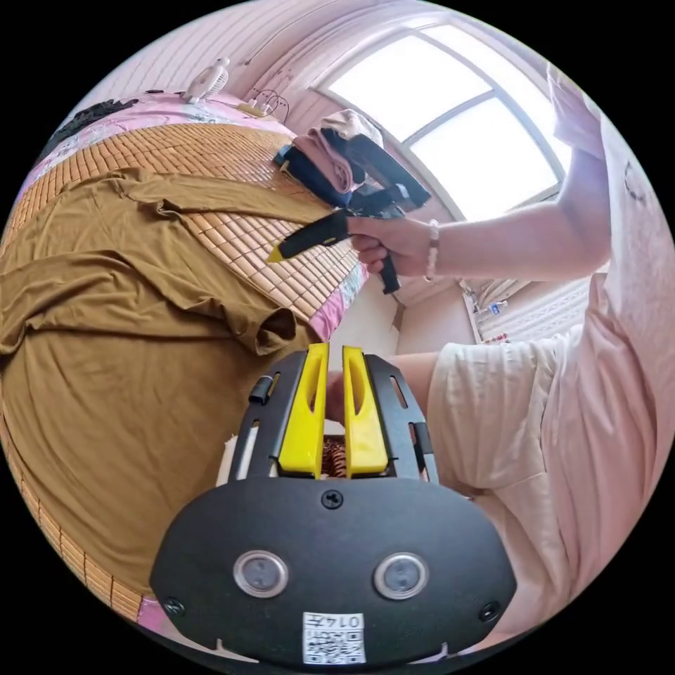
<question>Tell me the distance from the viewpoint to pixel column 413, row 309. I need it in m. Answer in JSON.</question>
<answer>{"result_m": 2.218}</answer>
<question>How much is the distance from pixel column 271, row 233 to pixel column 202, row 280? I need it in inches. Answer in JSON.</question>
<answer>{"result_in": 8.7}</answer>
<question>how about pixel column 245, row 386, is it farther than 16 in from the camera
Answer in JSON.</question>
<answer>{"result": false}</answer>
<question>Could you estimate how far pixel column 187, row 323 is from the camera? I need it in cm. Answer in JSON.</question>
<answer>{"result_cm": 22.3}</answer>
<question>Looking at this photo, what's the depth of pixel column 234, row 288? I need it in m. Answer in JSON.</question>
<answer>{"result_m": 0.294}</answer>
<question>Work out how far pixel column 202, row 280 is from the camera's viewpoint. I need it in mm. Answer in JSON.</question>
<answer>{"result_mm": 258}</answer>
